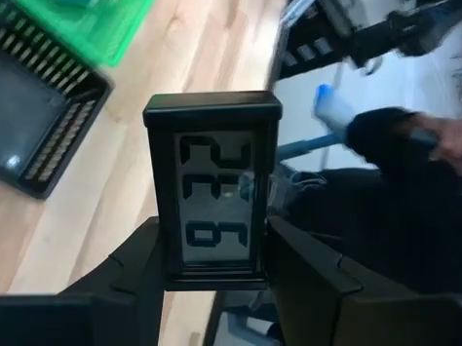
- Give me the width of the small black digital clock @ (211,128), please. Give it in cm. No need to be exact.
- It's about 3 cm across.
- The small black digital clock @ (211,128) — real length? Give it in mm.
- Estimated 60 mm.
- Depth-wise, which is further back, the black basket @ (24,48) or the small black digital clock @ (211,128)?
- It would be the black basket.
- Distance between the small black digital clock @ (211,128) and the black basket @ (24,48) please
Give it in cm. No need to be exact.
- roughly 23 cm
